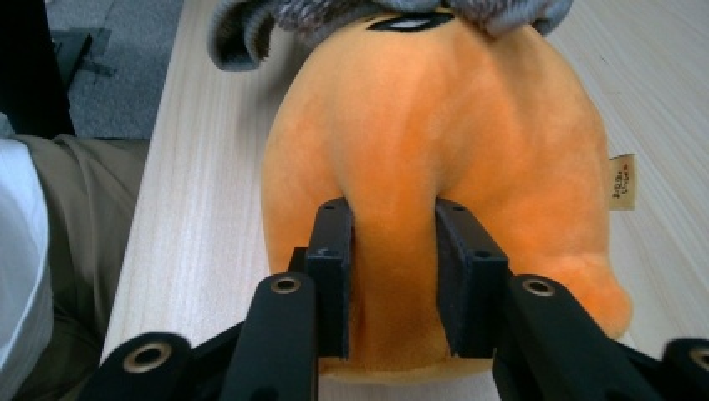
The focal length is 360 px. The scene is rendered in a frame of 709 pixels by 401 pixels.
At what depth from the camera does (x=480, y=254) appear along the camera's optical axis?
7.2 centimetres

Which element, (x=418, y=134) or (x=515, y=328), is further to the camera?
(x=418, y=134)

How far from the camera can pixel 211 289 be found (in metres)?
0.154

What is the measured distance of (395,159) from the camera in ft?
0.276

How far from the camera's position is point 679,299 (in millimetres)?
188

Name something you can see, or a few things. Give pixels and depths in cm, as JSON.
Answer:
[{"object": "cloth", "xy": [251, 25], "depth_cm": 15.0}]

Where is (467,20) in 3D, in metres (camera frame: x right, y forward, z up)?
(0.030, 0.095, 0.047)

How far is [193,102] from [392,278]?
178 mm

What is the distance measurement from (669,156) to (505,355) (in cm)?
27.5

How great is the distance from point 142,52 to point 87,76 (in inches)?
7.29

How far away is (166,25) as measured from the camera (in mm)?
1283

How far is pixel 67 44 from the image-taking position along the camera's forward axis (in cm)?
112.0

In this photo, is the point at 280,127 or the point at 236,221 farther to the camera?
the point at 236,221

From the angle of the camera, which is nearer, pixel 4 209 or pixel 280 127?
pixel 280 127

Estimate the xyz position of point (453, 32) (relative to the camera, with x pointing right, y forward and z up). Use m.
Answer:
(0.025, 0.091, 0.042)

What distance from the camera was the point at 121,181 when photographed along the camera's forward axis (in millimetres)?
268

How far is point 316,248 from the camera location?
2.83 inches

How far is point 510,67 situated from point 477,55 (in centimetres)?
1.0
